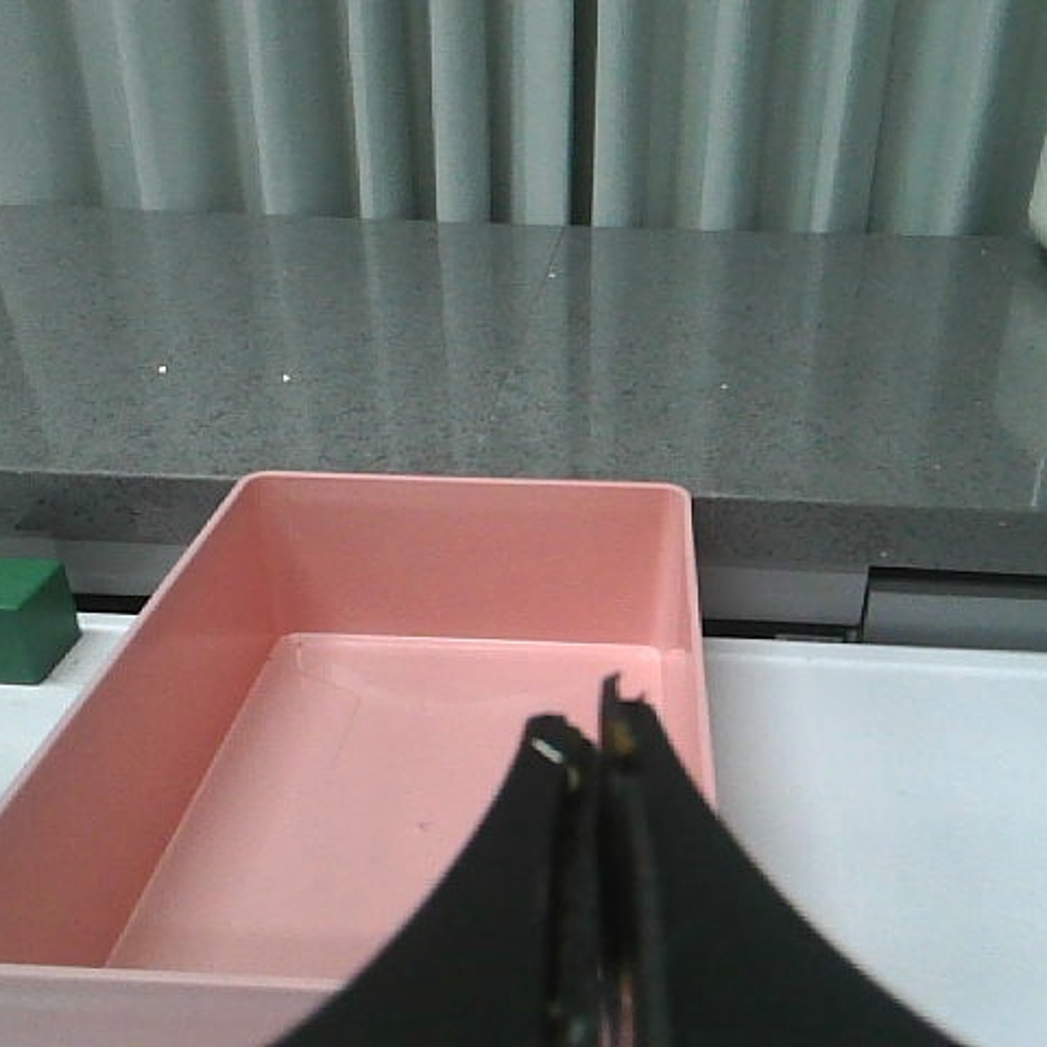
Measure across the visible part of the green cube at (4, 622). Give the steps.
Real size ≈ 6.6 cm
Opposite edges: (4, 559), (4, 681)
Size in the image = 681 - 559 = 122 px
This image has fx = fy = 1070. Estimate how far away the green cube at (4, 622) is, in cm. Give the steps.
Depth = focal length × real size / size in the image = 1070 × 6.6 / 122 = 57.9 cm
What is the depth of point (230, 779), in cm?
50.9
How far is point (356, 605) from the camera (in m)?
0.605
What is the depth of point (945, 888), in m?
0.465
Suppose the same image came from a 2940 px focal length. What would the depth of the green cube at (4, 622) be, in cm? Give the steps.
Depth = focal length × real size / size in the image = 2940 × 6.6 / 122 = 159.0 cm
